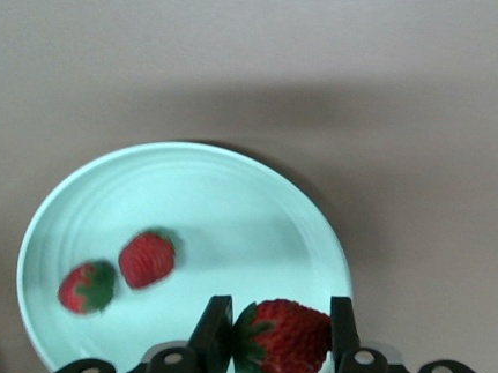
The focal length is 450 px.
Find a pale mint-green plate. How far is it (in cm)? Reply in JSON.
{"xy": [255, 243], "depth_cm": 28.3}
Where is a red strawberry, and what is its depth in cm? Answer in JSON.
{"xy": [282, 335], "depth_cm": 14.5}
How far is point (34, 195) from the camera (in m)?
0.28
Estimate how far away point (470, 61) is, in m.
0.26
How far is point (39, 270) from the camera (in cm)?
27.0
